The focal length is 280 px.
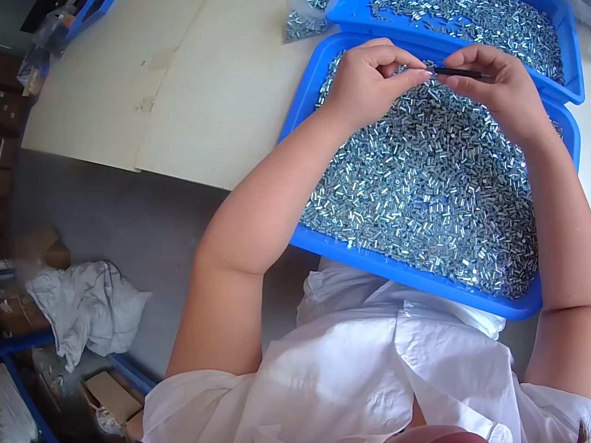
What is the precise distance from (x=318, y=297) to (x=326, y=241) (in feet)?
0.668

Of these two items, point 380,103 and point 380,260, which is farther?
point 380,260

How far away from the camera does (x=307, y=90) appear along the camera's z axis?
0.332 meters

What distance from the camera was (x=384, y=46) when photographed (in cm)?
21.7

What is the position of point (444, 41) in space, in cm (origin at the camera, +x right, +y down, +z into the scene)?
(19.1, -25.4, 28.2)

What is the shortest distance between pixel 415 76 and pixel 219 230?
254 mm

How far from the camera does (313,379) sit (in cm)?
19.4

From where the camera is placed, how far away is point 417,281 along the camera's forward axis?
0.296m

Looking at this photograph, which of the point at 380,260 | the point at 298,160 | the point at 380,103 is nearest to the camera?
the point at 380,103

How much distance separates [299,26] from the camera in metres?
0.359

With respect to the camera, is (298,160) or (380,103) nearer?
(380,103)

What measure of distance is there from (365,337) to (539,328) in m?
0.218

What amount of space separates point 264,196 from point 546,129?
285 mm

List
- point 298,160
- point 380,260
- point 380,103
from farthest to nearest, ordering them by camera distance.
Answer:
1. point 380,260
2. point 298,160
3. point 380,103

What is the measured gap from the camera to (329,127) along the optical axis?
0.259m

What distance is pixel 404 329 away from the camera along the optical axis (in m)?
0.251

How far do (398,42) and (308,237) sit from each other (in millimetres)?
289

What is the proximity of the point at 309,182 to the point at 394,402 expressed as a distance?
0.731 ft

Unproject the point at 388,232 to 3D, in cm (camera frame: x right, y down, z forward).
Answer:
(11.0, 1.2, 31.8)

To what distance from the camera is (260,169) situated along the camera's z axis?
29.0 cm

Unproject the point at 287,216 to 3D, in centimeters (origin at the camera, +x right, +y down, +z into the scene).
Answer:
(-0.8, -0.5, 29.6)

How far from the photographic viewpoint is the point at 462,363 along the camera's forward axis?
0.191 meters
